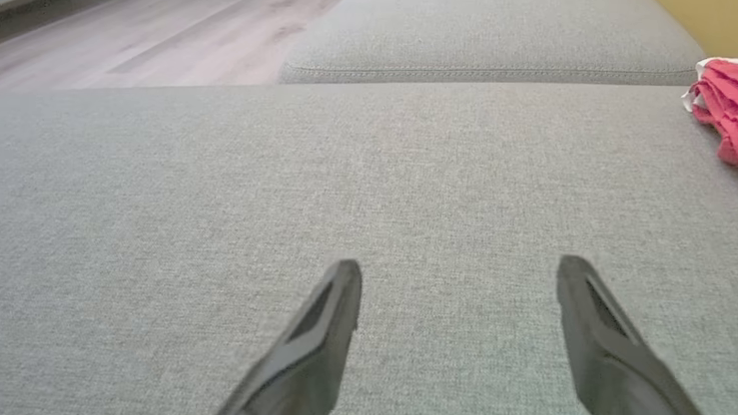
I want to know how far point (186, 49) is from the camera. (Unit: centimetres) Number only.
198.0
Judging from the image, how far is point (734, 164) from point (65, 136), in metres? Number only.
0.431
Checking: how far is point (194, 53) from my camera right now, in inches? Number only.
75.9
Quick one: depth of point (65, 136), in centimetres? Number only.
37.4
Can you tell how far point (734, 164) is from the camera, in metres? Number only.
0.252
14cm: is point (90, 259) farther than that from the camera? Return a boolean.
true
